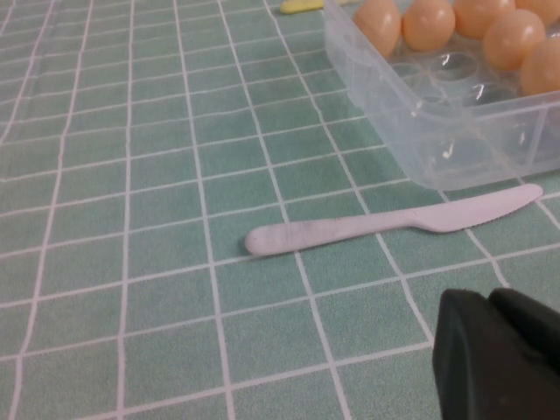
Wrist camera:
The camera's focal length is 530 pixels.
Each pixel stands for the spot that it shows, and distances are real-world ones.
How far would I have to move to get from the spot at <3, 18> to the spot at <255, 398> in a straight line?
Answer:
56.0 centimeters
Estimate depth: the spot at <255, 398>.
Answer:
23.4 centimeters
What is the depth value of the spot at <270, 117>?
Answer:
40.1 centimeters
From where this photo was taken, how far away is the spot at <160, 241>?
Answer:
31.3 centimeters
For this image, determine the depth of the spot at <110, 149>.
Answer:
38.8 centimeters
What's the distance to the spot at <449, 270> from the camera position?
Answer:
27.9 centimeters
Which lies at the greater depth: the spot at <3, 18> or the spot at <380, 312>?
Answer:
The spot at <3, 18>
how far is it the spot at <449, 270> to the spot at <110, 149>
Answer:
25.0 centimeters
